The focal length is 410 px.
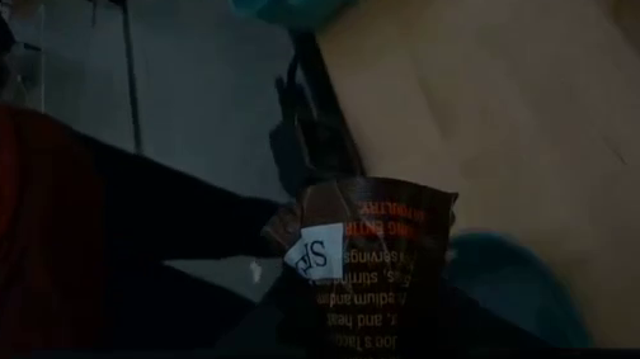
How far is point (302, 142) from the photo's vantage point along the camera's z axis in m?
0.238

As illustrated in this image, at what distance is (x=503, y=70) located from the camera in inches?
8.52

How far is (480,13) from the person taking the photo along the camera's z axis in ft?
0.755

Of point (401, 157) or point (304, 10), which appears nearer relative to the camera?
point (401, 157)

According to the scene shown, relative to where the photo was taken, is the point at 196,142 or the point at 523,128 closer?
the point at 523,128

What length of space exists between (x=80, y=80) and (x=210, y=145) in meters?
1.850

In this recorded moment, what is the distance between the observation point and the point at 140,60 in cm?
234.0

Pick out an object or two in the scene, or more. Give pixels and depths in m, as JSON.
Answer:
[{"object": "flat brown labelled packet", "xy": [373, 256], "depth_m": 0.081}]

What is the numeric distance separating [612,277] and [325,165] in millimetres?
146

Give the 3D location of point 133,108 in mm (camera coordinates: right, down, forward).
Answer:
(-1034, -394, 2303)

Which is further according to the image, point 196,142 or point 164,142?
point 164,142

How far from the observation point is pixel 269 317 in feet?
0.221

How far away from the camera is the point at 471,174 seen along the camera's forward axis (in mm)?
219

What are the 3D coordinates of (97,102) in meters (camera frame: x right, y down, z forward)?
(-1.457, -0.506, 2.703)

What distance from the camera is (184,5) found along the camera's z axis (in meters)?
2.073

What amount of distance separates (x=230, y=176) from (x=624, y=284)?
4.979 feet

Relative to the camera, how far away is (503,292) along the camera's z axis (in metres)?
0.163

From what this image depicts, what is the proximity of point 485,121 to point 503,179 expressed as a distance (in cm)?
3.3
